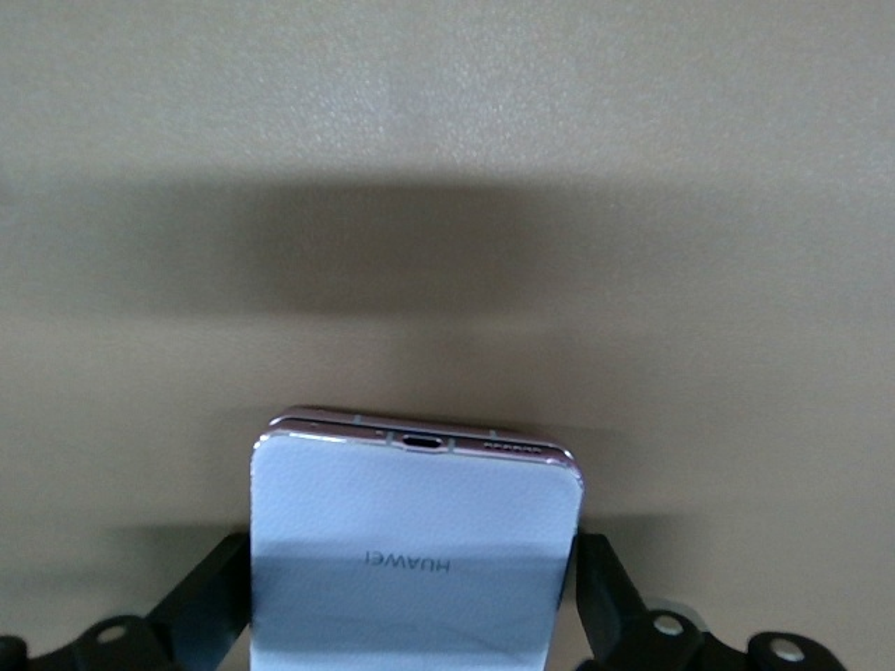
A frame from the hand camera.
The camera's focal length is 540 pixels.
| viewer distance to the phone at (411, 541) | 13 centimetres. |
